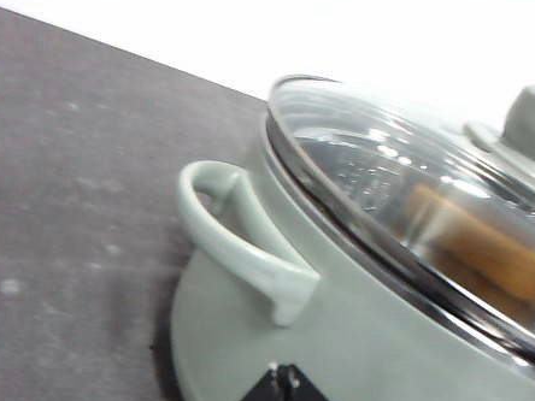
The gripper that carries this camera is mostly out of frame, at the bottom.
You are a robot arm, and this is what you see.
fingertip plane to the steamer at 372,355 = 4.4 centimetres
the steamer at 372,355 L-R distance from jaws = Right 2.9 centimetres
